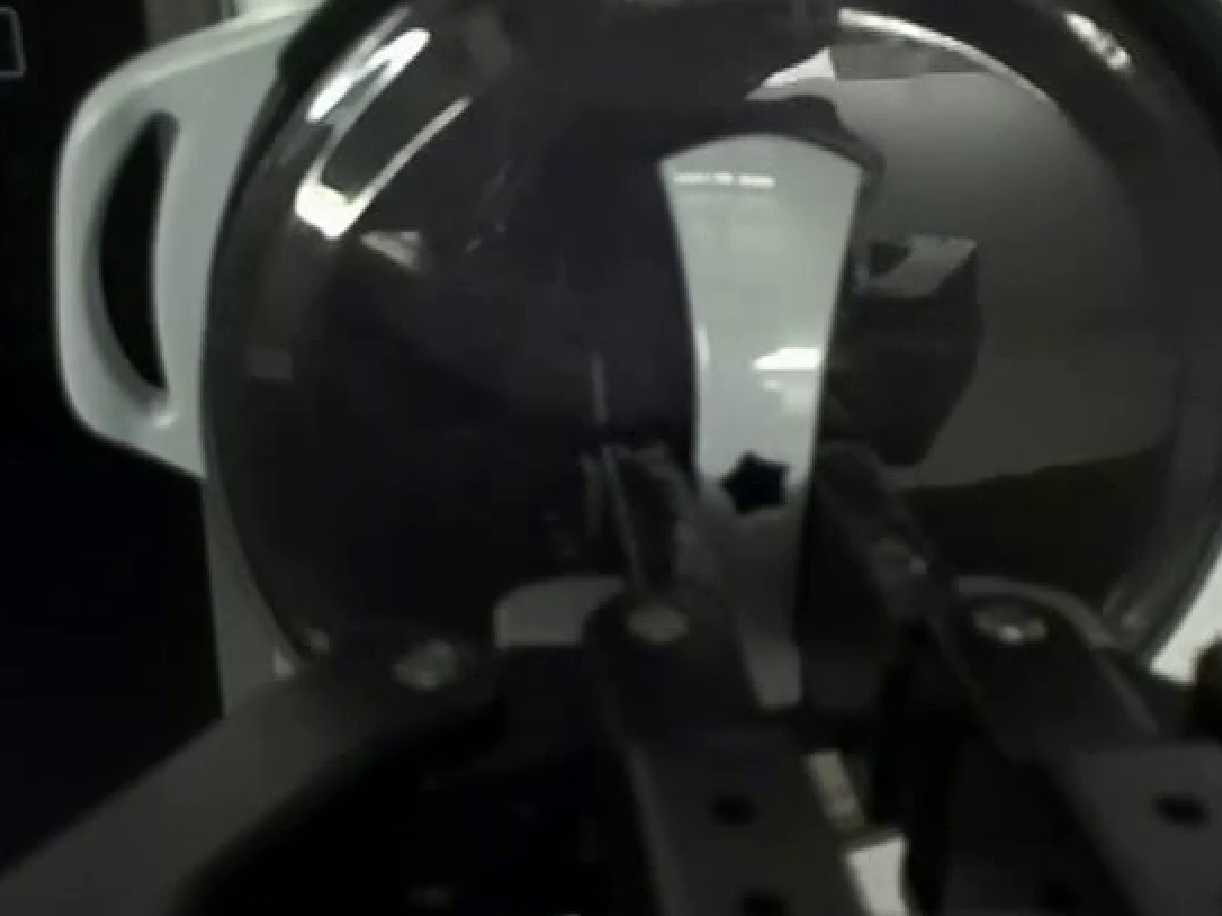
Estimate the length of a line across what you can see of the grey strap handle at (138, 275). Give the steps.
Physical size ≈ 4.7 cm
Endpoints: (104, 437), (191, 34)
Apparent size = √((191 − 104)² + (437 − 34)²) = 412 px
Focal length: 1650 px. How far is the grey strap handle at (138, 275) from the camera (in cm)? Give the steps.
Distance from the camera = focal length × physical size / apparent size = 1650 × 4.7 / 412 = 18.8 cm
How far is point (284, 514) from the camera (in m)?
0.182
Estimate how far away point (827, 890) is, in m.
0.090
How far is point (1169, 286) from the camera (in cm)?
16.3
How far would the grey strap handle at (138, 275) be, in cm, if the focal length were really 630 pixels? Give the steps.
Distance from the camera = focal length × physical size / apparent size = 630 × 4.7 / 412 = 7.2 cm
